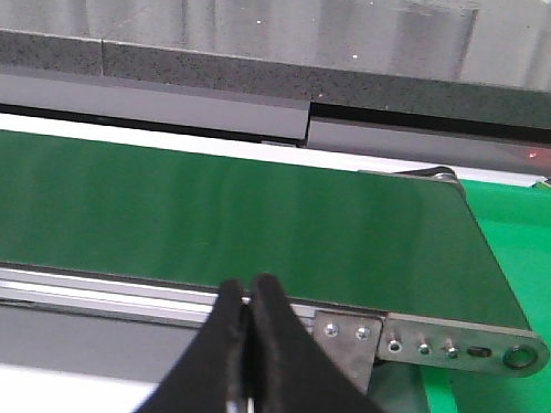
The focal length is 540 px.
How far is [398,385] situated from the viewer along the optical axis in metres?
0.33

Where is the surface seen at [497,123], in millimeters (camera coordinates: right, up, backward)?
(224, 85, -563)

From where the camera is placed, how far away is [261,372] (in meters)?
0.09

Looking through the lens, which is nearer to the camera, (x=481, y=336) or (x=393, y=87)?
(x=481, y=336)

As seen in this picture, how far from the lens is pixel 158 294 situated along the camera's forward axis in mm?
280

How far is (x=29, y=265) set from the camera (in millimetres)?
278

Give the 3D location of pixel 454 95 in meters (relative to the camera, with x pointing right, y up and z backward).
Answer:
(0.178, 0.111, -0.549)

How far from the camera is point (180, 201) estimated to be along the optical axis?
13.64 inches

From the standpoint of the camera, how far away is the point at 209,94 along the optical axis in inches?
22.55

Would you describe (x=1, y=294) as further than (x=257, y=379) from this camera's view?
Yes

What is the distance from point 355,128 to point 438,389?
13.68 inches

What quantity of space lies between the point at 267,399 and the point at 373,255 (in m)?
0.25

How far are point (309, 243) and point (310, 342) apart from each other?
0.778 ft

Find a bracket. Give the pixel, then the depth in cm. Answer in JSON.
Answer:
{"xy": [447, 343], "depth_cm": 28.1}

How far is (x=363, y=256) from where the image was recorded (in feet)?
1.04

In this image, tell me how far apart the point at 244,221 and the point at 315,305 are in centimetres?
7.9

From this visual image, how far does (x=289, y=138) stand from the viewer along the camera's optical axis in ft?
1.98

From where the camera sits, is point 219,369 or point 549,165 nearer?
point 219,369
